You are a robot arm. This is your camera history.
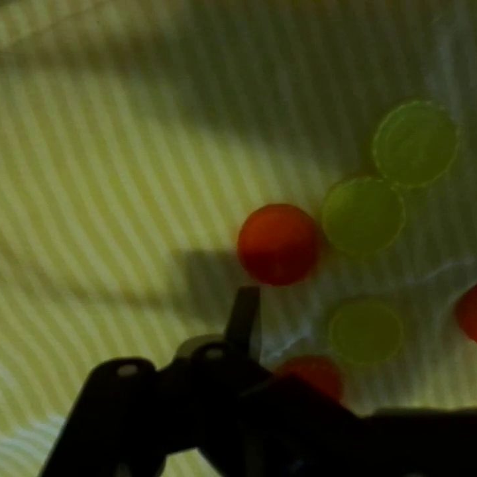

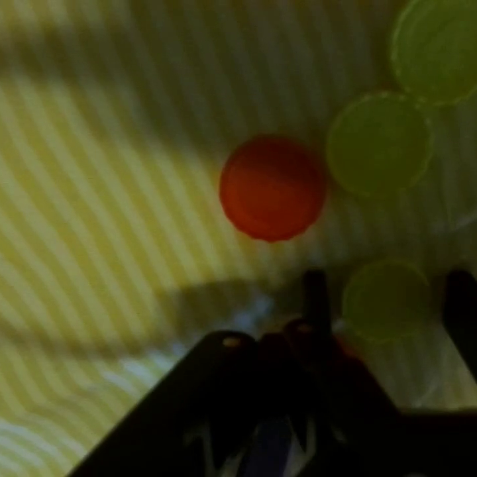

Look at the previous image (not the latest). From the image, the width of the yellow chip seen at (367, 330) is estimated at 3.1 cm.
